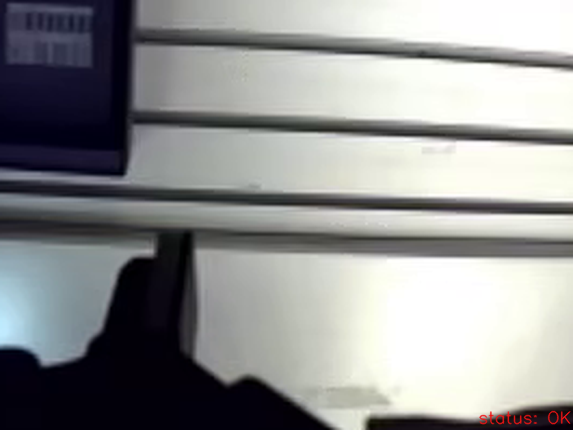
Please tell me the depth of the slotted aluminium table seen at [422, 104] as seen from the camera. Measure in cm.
49.2 cm
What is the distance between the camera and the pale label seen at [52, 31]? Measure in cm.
44.9 cm
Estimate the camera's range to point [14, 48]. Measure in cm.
45.2 cm
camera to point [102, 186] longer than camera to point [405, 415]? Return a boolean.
False
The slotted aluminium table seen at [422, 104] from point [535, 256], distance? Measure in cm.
13.3 cm
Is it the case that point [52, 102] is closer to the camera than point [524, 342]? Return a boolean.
True
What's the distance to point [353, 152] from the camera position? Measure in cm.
50.3 cm
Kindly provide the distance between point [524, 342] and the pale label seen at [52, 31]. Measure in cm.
37.7 cm
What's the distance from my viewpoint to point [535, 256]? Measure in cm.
53.6 cm
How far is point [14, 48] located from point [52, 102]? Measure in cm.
3.9 cm
